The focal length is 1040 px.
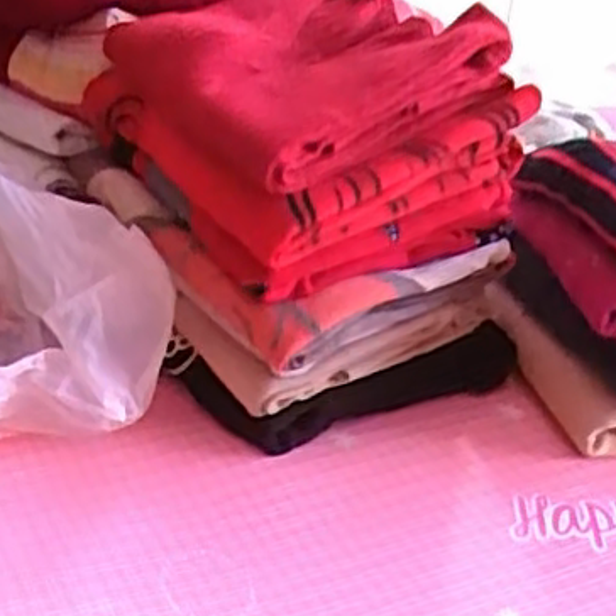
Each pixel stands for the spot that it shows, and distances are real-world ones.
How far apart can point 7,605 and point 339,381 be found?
27.7 cm

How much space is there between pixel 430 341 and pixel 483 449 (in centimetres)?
8.8

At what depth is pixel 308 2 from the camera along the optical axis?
31.43 inches

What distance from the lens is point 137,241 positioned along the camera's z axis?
0.733 meters

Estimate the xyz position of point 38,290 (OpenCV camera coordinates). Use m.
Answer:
(-0.177, -0.012, 0.674)

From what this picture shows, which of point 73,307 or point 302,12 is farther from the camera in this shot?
point 302,12

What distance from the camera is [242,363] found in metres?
0.724

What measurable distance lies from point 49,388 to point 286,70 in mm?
266

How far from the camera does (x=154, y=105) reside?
29.56 inches

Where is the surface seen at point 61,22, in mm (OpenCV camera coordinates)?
(-202, -233, 865)

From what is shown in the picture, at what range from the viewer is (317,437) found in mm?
734

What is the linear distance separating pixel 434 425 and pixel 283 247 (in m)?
0.205

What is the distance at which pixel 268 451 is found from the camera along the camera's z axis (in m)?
0.714

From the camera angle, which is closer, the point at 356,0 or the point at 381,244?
the point at 381,244

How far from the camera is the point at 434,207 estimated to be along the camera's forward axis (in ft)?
2.353

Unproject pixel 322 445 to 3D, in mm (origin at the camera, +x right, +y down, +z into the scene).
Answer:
(10, 98, 731)

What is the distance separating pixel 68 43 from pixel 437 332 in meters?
0.370

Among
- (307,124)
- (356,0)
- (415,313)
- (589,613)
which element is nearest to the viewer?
(589,613)

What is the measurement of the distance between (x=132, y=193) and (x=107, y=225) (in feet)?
0.265

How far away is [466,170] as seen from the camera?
727 mm

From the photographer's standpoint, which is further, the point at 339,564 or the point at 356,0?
the point at 356,0

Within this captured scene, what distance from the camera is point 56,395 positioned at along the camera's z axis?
674 mm

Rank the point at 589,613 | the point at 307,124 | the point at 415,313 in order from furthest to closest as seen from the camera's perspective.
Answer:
the point at 415,313
the point at 307,124
the point at 589,613
